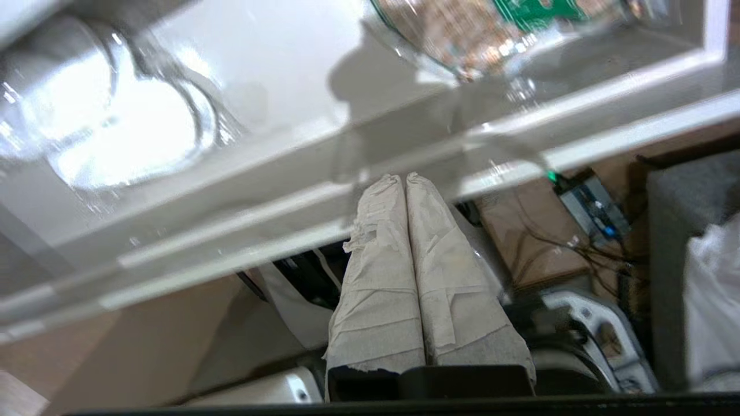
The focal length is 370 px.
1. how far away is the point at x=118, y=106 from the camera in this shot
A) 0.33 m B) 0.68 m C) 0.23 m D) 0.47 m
D
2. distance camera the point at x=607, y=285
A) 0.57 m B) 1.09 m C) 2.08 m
B
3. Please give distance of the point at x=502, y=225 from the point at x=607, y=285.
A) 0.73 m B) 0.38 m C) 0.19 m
B
